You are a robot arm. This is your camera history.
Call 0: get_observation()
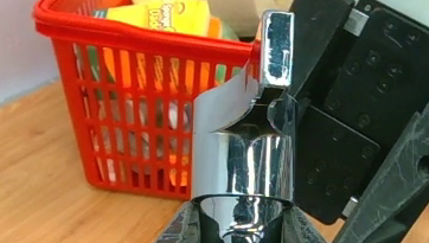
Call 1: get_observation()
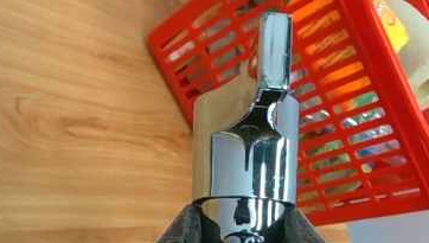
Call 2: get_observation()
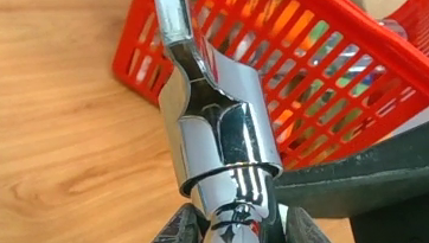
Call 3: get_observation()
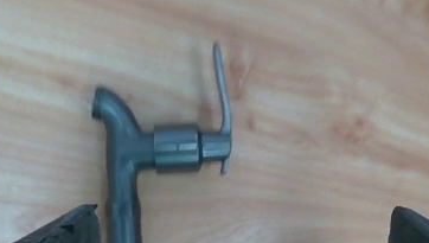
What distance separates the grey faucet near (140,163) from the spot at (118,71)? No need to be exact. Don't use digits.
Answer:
six centimetres
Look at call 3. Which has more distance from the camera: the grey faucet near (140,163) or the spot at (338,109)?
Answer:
the spot at (338,109)
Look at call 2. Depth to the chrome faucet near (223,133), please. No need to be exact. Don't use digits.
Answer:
thirteen centimetres
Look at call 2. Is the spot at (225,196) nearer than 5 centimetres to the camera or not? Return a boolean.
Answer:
false
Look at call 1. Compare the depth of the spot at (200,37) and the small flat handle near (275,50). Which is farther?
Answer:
the spot at (200,37)
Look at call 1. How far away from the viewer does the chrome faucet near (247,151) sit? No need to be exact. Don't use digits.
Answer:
thirteen centimetres
